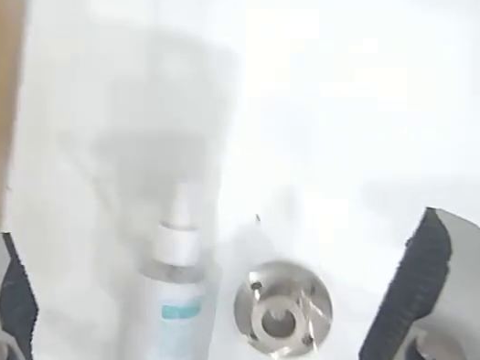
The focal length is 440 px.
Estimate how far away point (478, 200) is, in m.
0.218
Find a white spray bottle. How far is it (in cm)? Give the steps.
Pixel: (164, 338)
Edge pixels: (134, 300), (202, 308)
Size in the image = sqrt((202 - 134)^2 + (308 - 300)^2) = 68 px
True size ≈ 3.8 cm
Distance from the camera = focal length * true size / size in the image = 440 * 3.8 / 68 = 24.6 cm
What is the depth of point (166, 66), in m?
0.253
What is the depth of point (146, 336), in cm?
24.5
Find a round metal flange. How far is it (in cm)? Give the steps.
Pixel: (282, 308)
Edge pixels: (241, 285), (326, 335)
Size in the image = sqrt((326 - 241)^2 + (335 - 285)^2) = 99 px
True size ≈ 5.6 cm
Distance from the camera = focal length * true size / size in the image = 440 * 5.6 / 99 = 24.9 cm
